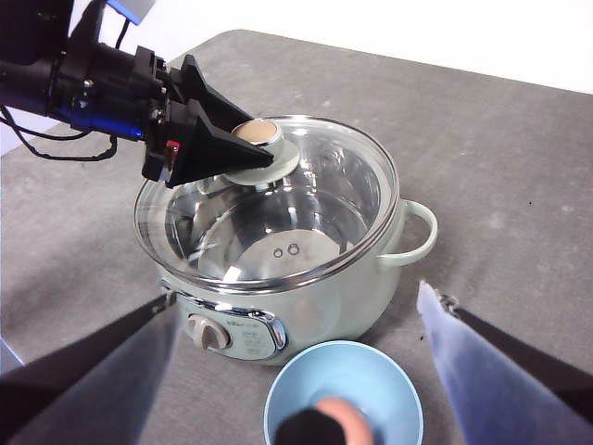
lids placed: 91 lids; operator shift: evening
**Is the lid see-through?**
Yes, it's clear.

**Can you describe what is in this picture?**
A black robot gripper is at the knob of a clear lid on a pale electric pot, with a light blue dish holding a pinkish-tan object in front of it on a grey surface.

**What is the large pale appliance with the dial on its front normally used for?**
It is used for cooking or heating food.

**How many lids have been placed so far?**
So far, 91 lids have been placed.

**What's the camera depth reading for the steamer @ column 353, row 297? Measure in mm. A rough figure will do.**
approximately 343 millimetres

**If you measured from the camera, would point column 523, row 412 or the bowl @ column 296, row 388 be closer?**
point column 523, row 412

